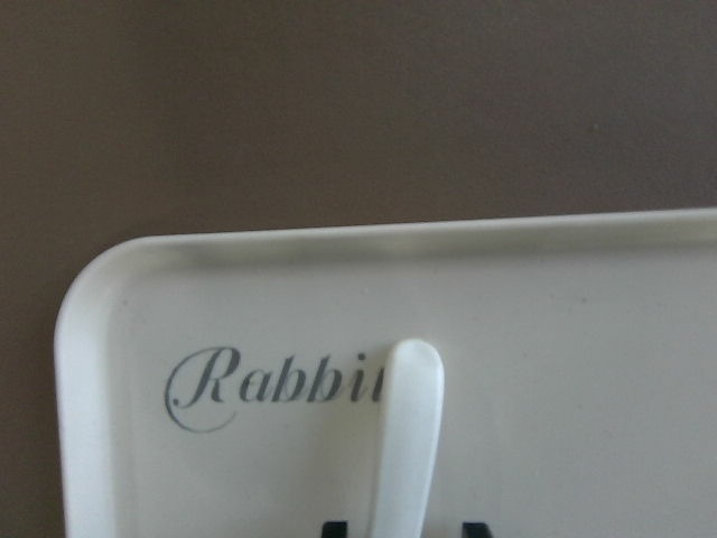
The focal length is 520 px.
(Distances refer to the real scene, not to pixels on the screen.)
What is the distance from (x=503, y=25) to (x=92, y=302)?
0.498 ft

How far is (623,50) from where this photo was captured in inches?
5.80

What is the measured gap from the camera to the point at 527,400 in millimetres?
152

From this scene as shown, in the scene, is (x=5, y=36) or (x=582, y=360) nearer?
(x=582, y=360)

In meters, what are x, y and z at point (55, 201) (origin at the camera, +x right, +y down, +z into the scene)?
(-0.103, -0.022, 0.175)

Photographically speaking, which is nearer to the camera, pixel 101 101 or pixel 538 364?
pixel 538 364

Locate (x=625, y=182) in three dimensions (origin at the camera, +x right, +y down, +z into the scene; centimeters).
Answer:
(7.6, -2.4, 14.8)

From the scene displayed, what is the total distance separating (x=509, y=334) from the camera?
152 mm

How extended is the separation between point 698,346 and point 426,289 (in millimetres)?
77

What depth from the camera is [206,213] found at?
167mm

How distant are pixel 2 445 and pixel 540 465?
0.18 m

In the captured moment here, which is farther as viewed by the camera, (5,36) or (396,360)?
(5,36)

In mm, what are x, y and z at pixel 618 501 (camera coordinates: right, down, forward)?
(75, 68, 149)

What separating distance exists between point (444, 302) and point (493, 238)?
2.4cm

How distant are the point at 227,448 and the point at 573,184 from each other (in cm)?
13.3

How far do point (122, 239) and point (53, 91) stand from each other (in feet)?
0.18

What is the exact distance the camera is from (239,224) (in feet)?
0.54

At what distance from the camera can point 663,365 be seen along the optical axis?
14.6 cm

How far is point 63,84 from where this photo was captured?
174mm

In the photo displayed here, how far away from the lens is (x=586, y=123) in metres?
0.15

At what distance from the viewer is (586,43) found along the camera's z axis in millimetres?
149
